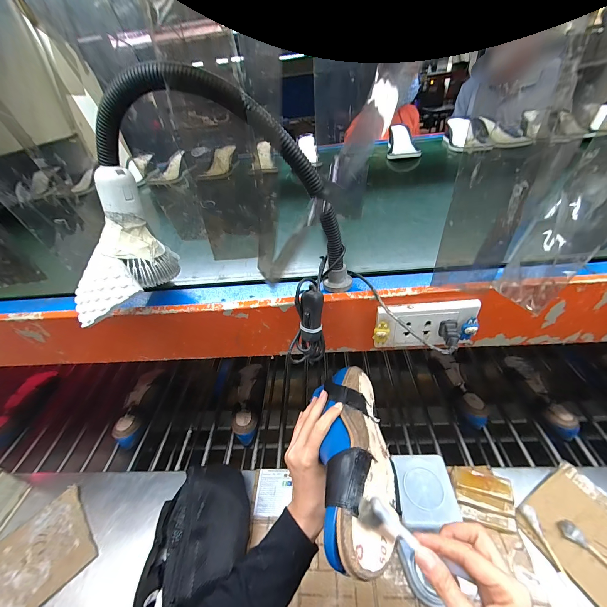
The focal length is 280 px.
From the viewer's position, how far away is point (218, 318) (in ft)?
1.190

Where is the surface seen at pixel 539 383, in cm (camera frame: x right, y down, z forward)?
(61.4, 20.7, 72.3)

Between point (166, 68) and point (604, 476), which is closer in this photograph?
point (166, 68)

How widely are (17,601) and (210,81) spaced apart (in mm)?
892

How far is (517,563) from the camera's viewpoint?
0.474 metres

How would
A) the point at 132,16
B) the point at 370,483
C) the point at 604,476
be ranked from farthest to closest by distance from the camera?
the point at 604,476 → the point at 370,483 → the point at 132,16

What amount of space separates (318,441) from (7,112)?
443 mm

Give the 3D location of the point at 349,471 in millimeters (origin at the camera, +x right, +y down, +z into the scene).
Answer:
(45, 163, 270)

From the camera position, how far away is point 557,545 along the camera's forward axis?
0.488m

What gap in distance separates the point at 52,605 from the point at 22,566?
0.362 ft

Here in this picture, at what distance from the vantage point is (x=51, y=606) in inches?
19.61

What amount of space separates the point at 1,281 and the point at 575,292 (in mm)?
695

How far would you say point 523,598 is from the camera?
218mm

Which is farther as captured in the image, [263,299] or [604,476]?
[604,476]

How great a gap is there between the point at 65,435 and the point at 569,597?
1190 mm

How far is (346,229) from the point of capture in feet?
1.588

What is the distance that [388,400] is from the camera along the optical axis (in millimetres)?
1106

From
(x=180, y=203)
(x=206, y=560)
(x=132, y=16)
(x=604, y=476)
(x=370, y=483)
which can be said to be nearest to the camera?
(x=132, y=16)

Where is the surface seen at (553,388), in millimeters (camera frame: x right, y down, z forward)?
(905, 308, 1007)

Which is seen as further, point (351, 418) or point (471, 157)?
point (351, 418)

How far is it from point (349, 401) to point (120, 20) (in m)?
0.427

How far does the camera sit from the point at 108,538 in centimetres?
56.9

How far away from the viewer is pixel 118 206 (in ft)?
0.950
